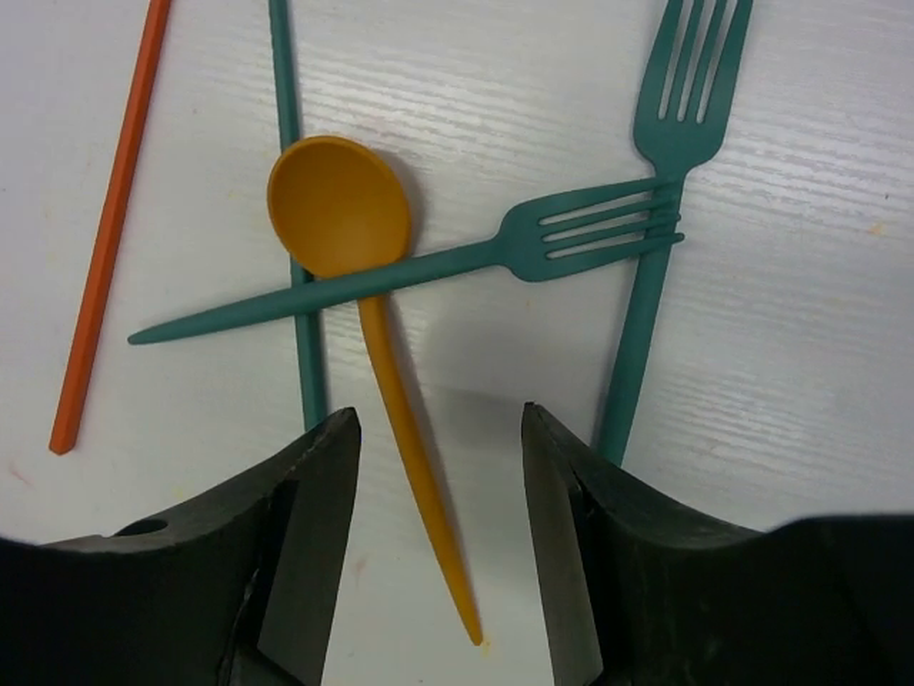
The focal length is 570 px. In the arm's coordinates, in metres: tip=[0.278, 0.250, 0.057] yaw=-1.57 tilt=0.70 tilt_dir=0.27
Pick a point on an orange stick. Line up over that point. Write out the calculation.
Orange stick: at (64, 432)
Going straight down, the gripper lands at: (464, 389)
Gap right in the image ≈ -0.154 m
Gap up in the image ≈ -0.022 m
Image right, in the arm's axes = (cos(yaw), sin(yaw)) = (cos(-1.57), sin(-1.57)) = (0.001, -1.000)
Image up, in the arm's axes = (-sin(yaw), cos(yaw)) = (1.000, 0.001)
Move = gap right × image right + gap up × image up = -0.154 × (0.001, -1.000) + (-0.022) × (1.000, 0.001) = (-0.022, 0.154) m
New position = tip + move = (0.278, 0.250) + (-0.022, 0.154) = (0.256, 0.404) m
Distance to move = √((-0.022)² + 0.154²) = 0.156 m
Lined up to begin with (within 0.02 m)? 0.156 ≥ 0.02, so no
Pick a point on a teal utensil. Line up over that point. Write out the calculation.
Teal utensil: at (529, 242)
Going straight down, the gripper lands at: (464, 389)
Gap right in the image ≈ 0.021 m
Gap up in the image ≈ 0.046 m
Image right, in the arm's axes = (cos(yaw), sin(yaw)) = (cos(-1.57), sin(-1.57)) = (0.001, -1.000)
Image up, in the arm's axes = (-sin(yaw), cos(yaw)) = (1.000, 0.001)
Move = gap right × image right + gap up × image up = 0.021 × (0.001, -1.000) + 0.046 × (1.000, 0.001) = (0.046, -0.021) m
New position = tip + move = (0.278, 0.250) + (0.046, -0.021) = (0.324, 0.229) m
Distance to move = √(0.046² + (-0.021)²) = 0.051 m
Lined up to begin with (within 0.02 m)? 0.051 ≥ 0.02, so no
